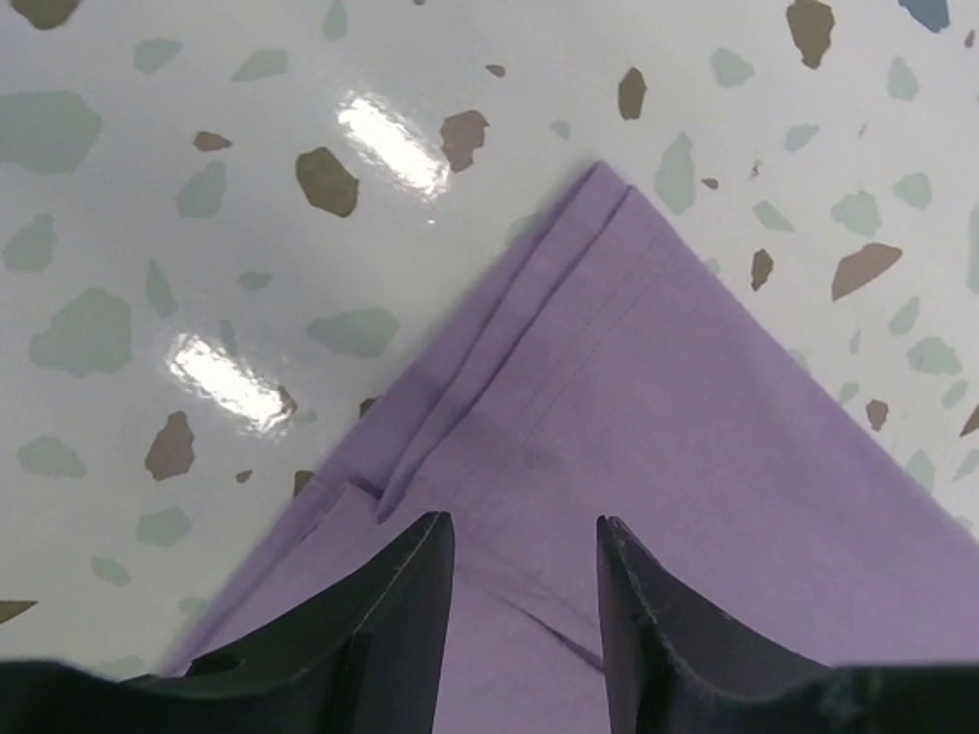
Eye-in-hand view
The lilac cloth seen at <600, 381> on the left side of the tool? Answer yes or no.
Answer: no
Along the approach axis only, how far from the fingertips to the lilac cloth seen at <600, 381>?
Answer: 2.6 inches
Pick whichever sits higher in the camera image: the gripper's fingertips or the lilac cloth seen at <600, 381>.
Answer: the lilac cloth seen at <600, 381>
